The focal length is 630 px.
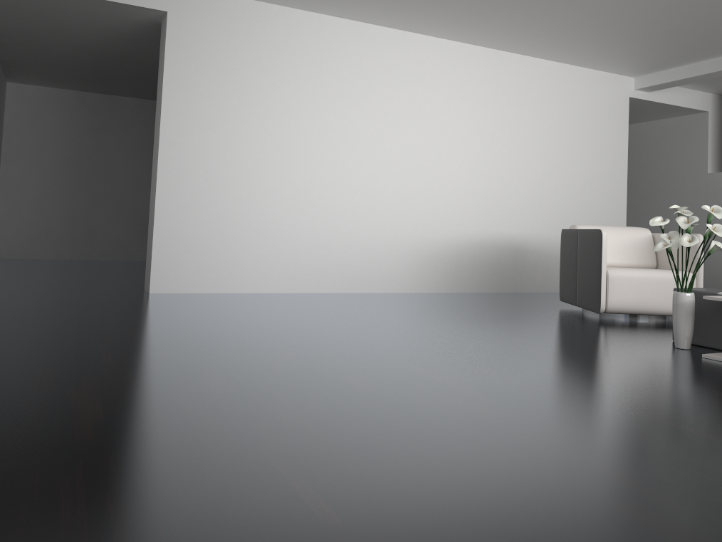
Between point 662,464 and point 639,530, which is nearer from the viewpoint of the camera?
point 639,530

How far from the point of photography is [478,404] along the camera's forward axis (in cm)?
220

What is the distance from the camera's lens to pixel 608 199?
7.07m

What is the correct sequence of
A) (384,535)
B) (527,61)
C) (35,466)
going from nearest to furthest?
(384,535), (35,466), (527,61)

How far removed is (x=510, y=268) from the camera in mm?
6529

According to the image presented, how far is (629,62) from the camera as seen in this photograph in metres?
6.51

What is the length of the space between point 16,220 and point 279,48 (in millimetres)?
4814

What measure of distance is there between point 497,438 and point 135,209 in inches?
306

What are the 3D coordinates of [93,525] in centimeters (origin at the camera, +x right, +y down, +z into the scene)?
(-50, 47, 124)

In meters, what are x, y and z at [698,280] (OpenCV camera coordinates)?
(2.43, 0.06, 4.57)

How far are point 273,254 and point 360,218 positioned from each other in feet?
2.90

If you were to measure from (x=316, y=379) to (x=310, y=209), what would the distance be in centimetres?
324

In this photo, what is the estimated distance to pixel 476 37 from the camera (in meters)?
5.89

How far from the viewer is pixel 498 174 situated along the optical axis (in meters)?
6.38

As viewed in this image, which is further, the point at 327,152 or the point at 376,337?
the point at 327,152

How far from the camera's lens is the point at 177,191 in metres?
5.02

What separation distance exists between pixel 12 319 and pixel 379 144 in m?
3.41

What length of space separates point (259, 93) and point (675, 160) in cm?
583

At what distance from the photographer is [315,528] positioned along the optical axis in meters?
1.27

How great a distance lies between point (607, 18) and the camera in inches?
205

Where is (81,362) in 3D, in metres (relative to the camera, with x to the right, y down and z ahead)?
(-1.11, 0.36, 2.55)

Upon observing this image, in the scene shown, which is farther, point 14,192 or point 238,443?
point 14,192

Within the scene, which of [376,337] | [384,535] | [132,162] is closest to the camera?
[384,535]
